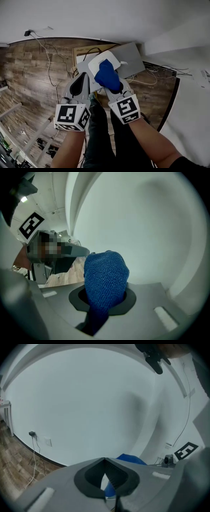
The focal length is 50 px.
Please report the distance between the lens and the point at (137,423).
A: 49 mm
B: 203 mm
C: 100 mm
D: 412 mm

D

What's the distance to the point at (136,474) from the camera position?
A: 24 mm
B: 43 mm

B

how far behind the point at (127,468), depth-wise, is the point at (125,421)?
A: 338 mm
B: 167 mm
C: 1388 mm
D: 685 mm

A

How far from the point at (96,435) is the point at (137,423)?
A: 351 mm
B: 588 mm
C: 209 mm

A

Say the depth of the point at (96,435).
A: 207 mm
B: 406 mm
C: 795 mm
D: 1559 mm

B

